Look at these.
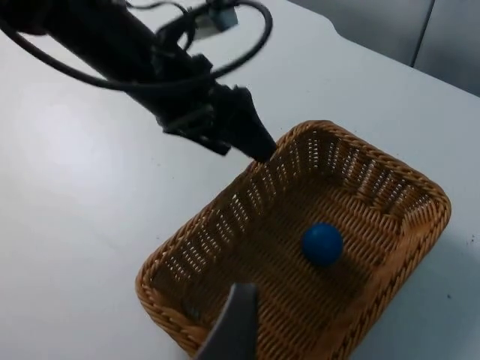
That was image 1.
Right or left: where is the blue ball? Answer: right
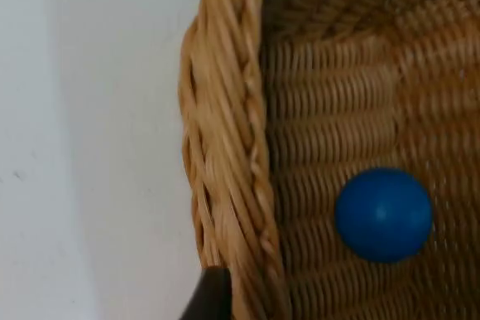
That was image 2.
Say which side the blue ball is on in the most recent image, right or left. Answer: right
